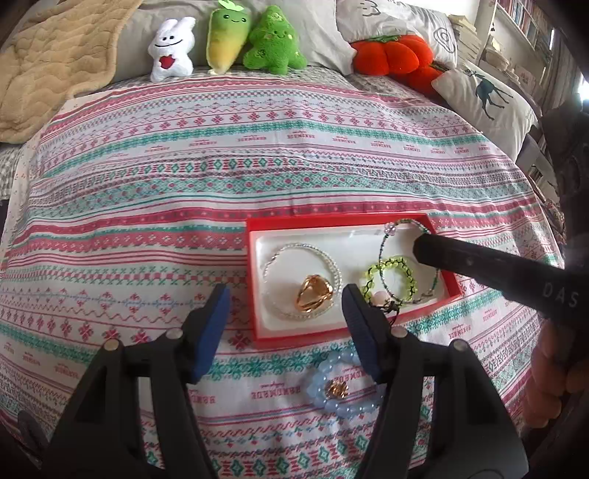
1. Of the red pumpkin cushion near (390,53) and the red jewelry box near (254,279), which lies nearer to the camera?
red jewelry box
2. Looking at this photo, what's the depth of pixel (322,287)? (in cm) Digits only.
15.0
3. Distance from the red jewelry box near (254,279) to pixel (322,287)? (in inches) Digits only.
1.9
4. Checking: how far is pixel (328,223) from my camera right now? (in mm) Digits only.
189
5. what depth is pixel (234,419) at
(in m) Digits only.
0.127
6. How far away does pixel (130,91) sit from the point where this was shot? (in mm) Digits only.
294
